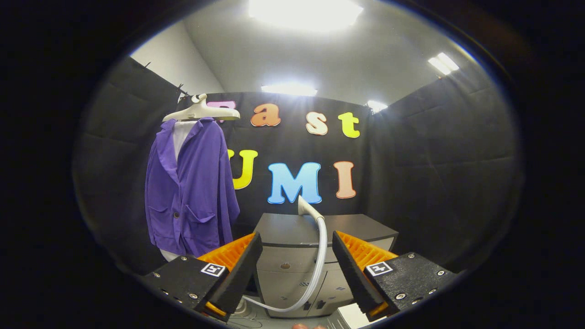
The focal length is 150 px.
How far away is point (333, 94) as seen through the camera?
9.377 feet

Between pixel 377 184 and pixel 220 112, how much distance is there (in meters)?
1.100

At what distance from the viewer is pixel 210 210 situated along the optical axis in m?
0.405

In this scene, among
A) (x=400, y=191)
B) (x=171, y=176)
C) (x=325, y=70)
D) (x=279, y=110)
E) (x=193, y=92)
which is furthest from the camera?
(x=325, y=70)

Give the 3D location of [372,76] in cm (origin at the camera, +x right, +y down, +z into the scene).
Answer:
(137.6, -198.3, 196.7)

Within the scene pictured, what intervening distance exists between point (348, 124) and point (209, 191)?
1118mm

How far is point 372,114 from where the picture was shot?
1.192 meters

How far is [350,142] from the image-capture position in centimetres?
110.3

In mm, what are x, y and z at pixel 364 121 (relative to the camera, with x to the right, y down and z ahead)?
(586, -491, 1164)

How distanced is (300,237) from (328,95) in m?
3.359

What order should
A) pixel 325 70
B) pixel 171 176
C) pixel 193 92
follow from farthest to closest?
1. pixel 325 70
2. pixel 193 92
3. pixel 171 176

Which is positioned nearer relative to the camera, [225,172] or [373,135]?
[225,172]

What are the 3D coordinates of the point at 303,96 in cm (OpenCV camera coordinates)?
(5.3, -73.0, 113.8)

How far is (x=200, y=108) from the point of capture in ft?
1.511

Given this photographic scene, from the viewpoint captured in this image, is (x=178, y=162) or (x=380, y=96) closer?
(x=178, y=162)

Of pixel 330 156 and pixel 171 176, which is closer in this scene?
pixel 171 176

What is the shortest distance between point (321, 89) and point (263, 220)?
3.125 m

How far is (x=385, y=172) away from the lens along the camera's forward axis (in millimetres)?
977

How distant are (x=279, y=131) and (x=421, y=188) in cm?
104.8

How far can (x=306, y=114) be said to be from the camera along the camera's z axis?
1.100 meters

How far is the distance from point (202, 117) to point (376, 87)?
318.3cm

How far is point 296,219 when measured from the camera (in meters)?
0.620

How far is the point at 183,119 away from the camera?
1.428ft
